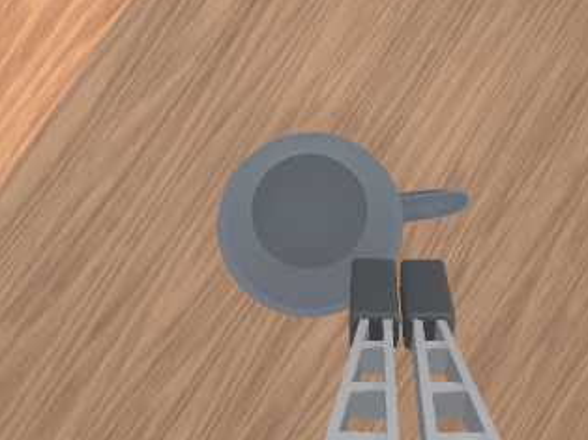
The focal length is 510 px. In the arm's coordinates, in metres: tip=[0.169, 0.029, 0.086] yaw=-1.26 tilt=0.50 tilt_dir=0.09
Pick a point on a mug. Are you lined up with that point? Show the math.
Mug: pixel (315, 220)
Spot straight below the gripper: (344, 221)
Gap right in the picture ≈ -0.016 m
Gap up in the picture ≈ 0.001 m
Picture right, in the arm's axes = (cos(yaw), sin(yaw)) = (cos(-1.26), sin(-1.26)) = (0.306, -0.952)
Picture up, in the arm's axes = (-sin(yaw), cos(yaw)) = (0.952, 0.306)
Move = gap right · picture right + gap up · picture up = -0.016 · (0.306, -0.952) + 0.001 · (0.952, 0.306) = (-0.004, 0.016) m
Target = tip + move = (0.169, 0.029) + (-0.004, 0.016) = (0.165, 0.045) m
Length of the move = √((-0.004)² + 0.016²) = 0.016 m
Lined up (within 0.02 m)? 0.016 < 0.02, so yes
